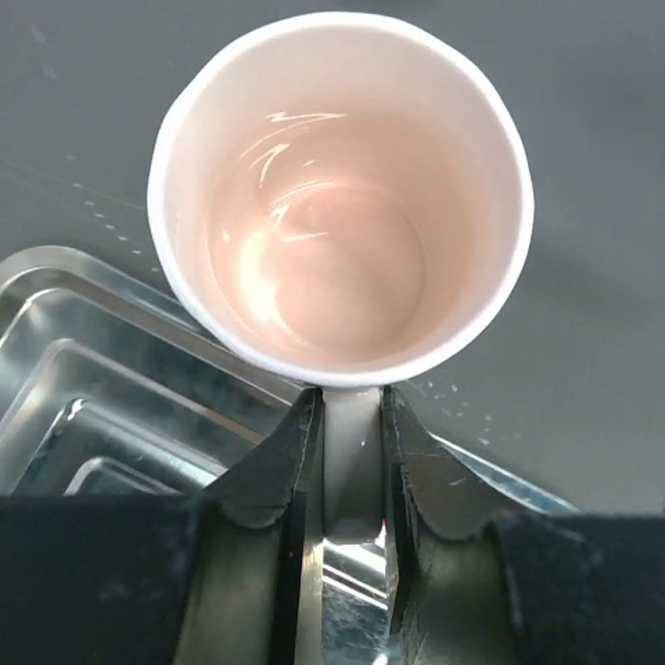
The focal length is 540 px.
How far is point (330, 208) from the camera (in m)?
0.173
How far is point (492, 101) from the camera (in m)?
0.127
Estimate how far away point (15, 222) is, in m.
0.279
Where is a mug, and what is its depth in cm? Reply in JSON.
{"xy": [312, 63], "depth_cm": 13.4}
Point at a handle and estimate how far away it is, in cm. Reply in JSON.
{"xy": [352, 423], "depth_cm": 13.2}
